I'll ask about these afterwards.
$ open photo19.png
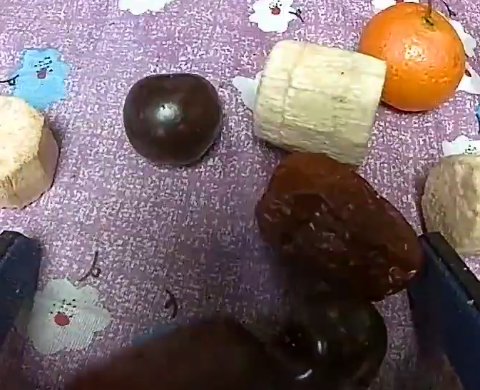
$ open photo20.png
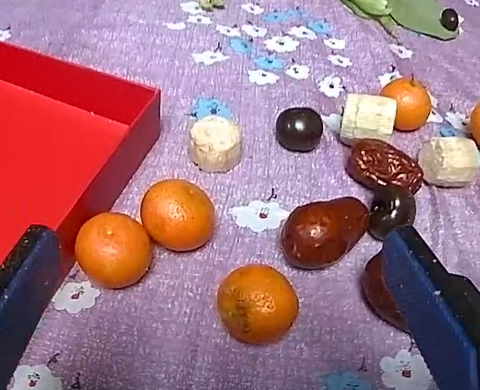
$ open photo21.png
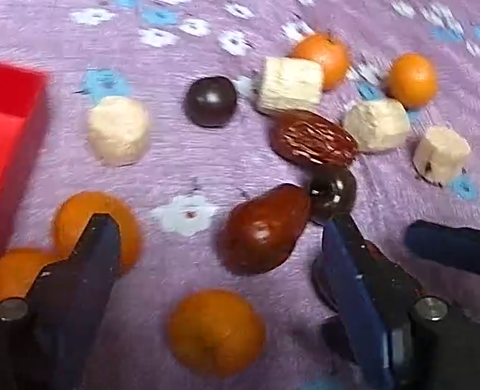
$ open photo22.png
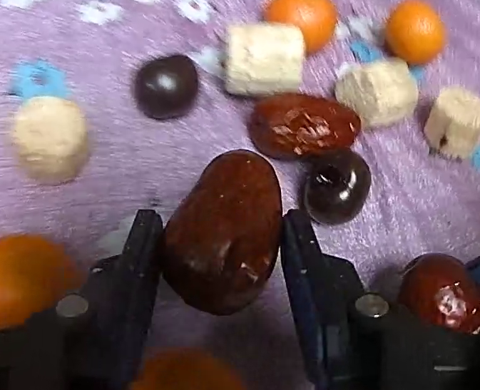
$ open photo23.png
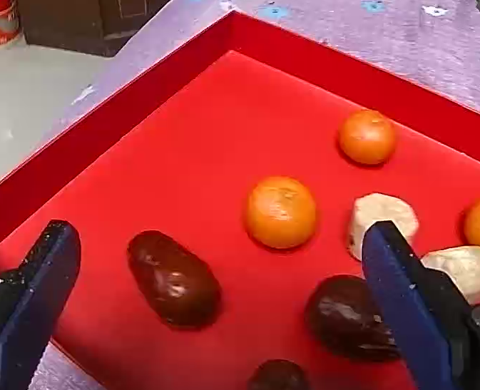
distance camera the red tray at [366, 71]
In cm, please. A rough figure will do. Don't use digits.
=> Twenty-six centimetres.
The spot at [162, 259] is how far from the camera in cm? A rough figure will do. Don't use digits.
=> Seventeen centimetres.
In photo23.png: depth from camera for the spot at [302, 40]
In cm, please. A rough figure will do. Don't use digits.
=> Twenty-seven centimetres.
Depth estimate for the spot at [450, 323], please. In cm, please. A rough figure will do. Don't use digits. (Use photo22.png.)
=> Twelve centimetres.
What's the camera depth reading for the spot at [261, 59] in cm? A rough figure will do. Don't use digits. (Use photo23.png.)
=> Thirty centimetres.
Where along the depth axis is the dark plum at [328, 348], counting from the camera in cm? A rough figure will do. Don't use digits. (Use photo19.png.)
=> Nine centimetres.
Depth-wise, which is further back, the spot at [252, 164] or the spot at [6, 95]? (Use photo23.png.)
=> The spot at [6, 95].
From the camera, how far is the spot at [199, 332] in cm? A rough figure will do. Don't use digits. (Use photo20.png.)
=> Eighteen centimetres.
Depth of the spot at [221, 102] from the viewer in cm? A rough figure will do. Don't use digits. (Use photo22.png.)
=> Nineteen centimetres.
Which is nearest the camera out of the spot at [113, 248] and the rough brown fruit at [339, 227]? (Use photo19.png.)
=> The rough brown fruit at [339, 227].
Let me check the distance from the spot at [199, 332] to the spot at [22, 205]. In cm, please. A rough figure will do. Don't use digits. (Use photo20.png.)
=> Eleven centimetres.
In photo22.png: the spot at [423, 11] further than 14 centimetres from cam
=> Yes.
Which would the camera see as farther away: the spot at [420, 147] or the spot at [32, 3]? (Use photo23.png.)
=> The spot at [32, 3].
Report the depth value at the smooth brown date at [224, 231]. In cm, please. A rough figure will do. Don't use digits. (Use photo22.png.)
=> Eleven centimetres.
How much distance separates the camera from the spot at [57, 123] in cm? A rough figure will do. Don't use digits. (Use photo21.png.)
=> Twenty centimetres.
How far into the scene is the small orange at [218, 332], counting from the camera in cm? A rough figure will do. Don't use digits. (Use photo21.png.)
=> Fourteen centimetres.
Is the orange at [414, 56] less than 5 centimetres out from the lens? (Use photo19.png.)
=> No.
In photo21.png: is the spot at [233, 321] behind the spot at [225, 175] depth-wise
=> No.
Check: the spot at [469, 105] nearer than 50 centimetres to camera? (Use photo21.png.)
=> Yes.
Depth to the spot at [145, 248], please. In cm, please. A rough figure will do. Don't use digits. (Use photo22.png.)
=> Ten centimetres.
